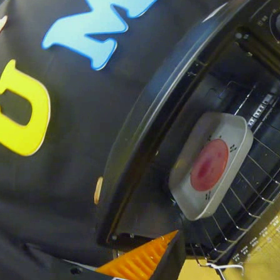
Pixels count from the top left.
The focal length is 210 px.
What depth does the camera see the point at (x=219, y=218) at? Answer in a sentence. From the look of it, the point at (x=219, y=218) is 8.6 inches from the camera.
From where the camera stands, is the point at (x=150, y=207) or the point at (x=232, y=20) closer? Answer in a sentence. Of the point at (x=150, y=207) and the point at (x=232, y=20), nearest the camera position is the point at (x=232, y=20).
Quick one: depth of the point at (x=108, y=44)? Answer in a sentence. From the lens, the point at (x=108, y=44) is about 23.4 inches away.
